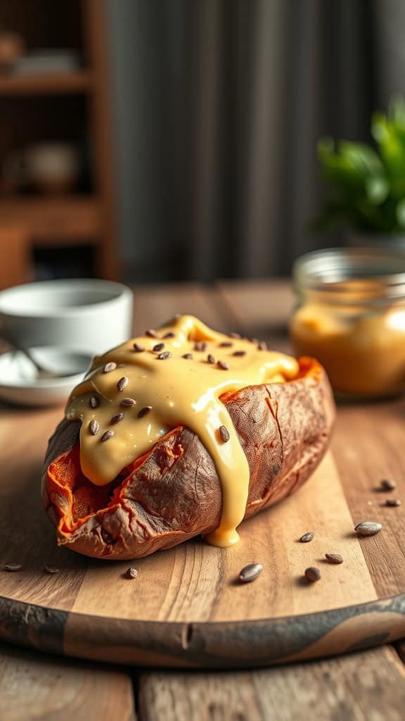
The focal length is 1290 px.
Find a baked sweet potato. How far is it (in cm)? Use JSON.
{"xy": [189, 472], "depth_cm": 53.1}
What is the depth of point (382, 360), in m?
0.720
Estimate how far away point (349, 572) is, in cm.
52.9
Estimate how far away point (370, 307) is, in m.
0.723
